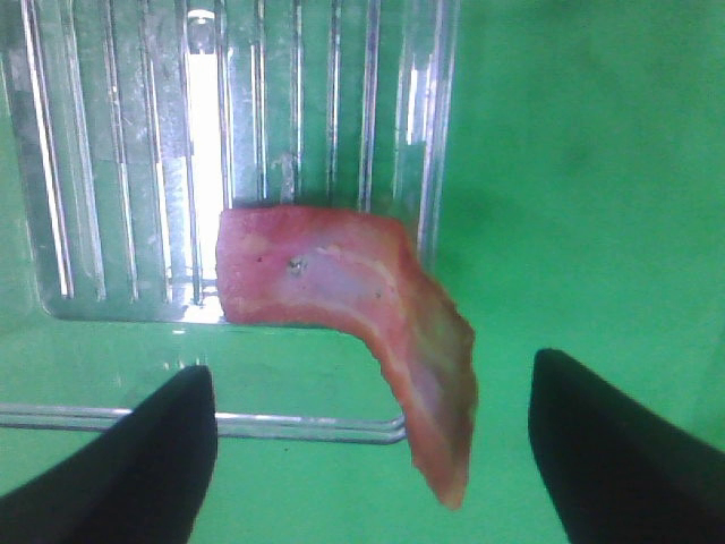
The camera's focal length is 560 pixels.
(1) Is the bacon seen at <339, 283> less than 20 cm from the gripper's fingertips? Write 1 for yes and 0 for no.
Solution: 1
